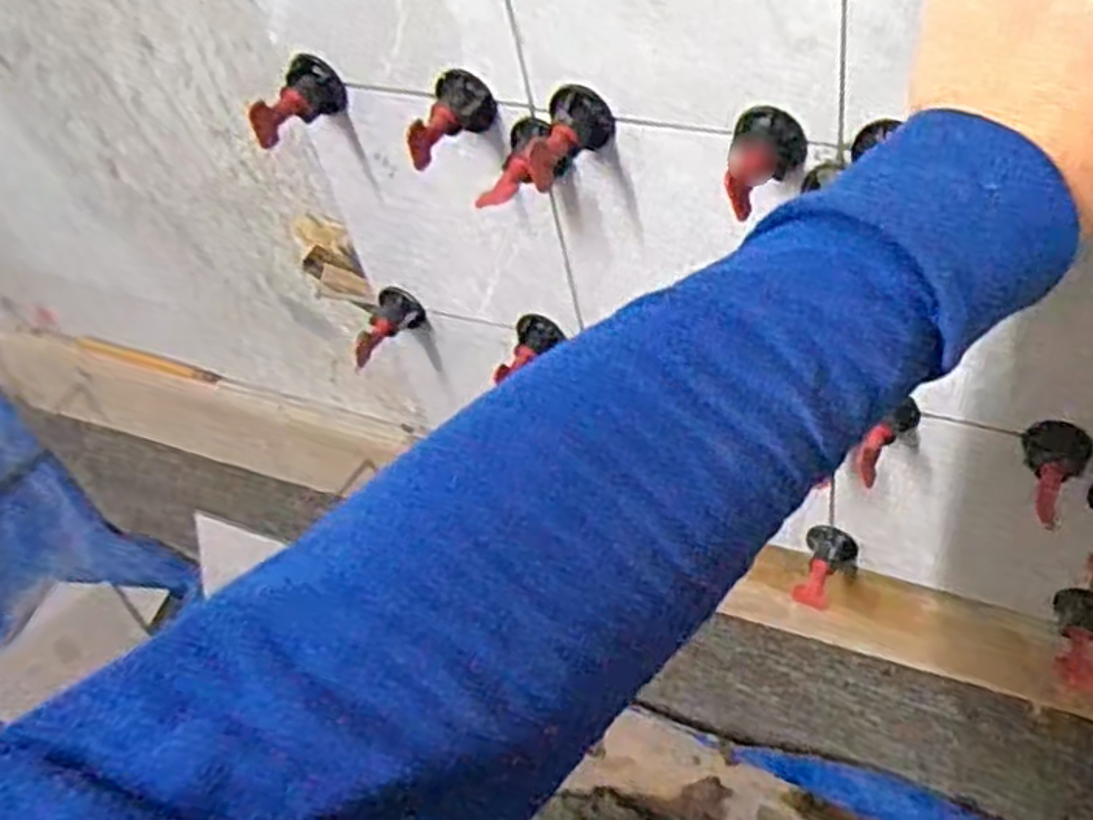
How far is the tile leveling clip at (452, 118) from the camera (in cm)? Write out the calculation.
Edge pixels: (407, 146), (493, 94)
Physical size ≈ 4.7 cm
Size in pixels = √((493 − 407)² + (146 − 94)²) = 100 px
Focal length ≈ 960 px
Depth = focal length × physical size / size in pixels = 960 × 4.7 / 100 = 45.1 cm
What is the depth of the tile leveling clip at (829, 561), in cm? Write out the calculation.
Edge pixels: (836, 527), (817, 609)
Physical size ≈ 5.2 cm
Size in pixels = √((836 − 817)² + (609 − 527)²) = 84 px
Depth = focal length × physical size / size in pixels = 960 × 5.2 / 84 = 59.4 cm
